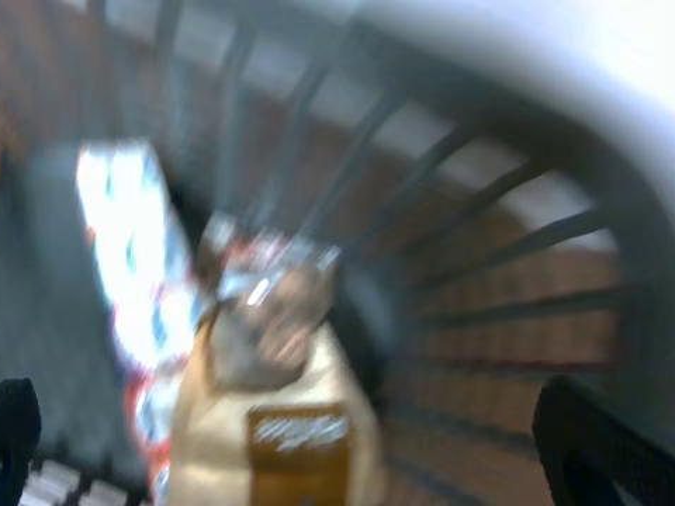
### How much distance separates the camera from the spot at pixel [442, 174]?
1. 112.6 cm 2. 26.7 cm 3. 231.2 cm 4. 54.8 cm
2.

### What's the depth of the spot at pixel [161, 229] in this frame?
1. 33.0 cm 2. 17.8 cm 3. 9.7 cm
1.

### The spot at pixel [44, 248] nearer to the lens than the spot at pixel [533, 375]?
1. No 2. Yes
1.

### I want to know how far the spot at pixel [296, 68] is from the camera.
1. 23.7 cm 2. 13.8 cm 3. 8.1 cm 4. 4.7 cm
1.

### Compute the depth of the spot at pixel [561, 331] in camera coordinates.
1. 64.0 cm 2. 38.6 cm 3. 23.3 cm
3.

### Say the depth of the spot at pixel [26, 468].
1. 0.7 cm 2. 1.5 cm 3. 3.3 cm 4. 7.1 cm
4.

